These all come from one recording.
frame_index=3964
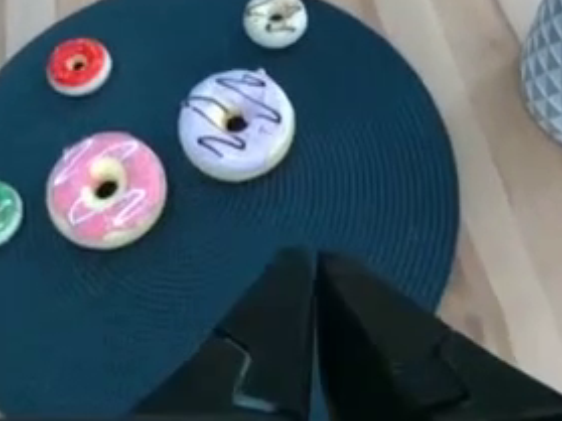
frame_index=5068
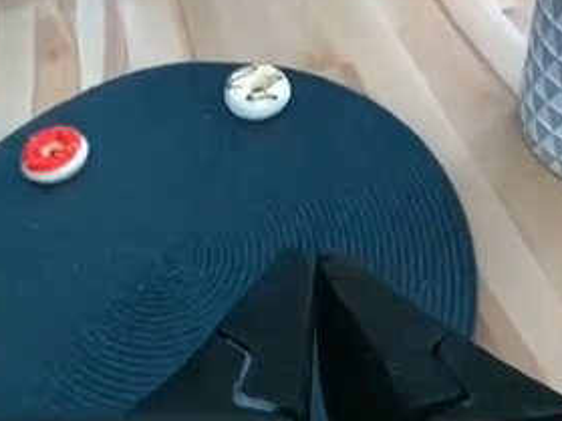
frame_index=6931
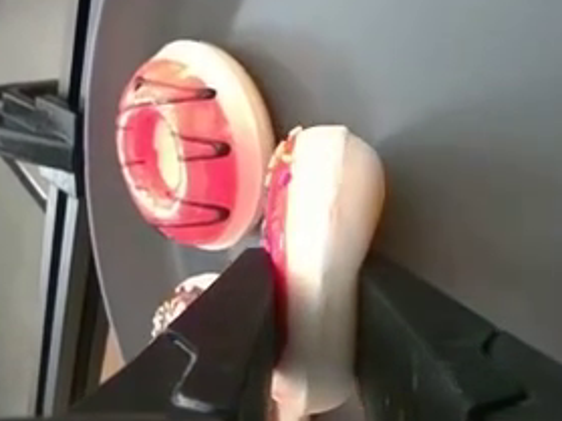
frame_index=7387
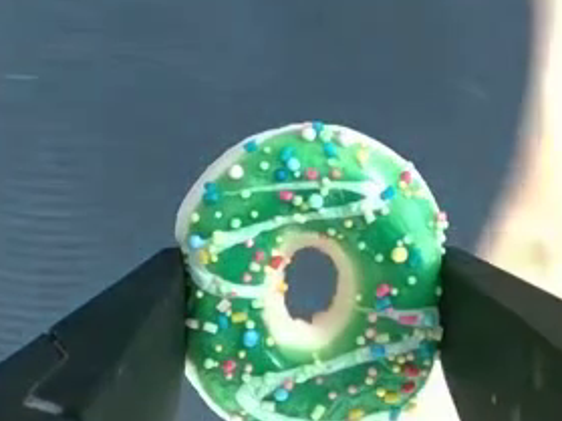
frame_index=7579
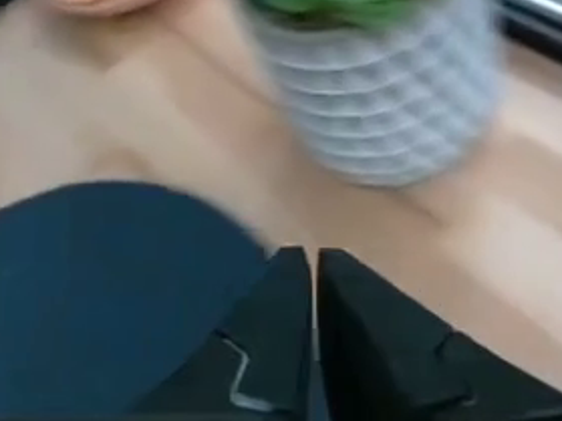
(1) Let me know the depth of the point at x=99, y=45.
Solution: 22.6 in
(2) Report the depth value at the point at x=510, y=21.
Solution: 16.5 in
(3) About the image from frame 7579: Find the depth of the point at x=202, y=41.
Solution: 20.9 in
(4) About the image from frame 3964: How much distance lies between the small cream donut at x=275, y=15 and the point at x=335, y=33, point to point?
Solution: 1.9 in
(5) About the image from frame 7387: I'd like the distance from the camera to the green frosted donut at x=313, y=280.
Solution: 10.5 in
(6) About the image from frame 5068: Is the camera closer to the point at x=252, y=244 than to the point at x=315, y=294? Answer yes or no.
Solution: no
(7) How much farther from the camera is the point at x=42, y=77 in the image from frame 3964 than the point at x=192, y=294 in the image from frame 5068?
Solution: 4.2 in
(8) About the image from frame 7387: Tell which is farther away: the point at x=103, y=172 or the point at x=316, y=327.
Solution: the point at x=103, y=172
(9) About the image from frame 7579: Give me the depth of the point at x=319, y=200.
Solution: 16.1 in
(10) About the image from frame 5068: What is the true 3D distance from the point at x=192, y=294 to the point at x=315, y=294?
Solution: 12.8 in
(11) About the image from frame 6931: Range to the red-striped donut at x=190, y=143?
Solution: 5.7 in
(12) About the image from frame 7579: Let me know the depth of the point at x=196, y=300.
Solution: 15.5 in
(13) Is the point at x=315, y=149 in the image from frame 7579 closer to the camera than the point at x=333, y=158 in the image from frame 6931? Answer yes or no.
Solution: no
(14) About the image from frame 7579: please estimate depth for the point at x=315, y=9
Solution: 11.7 in
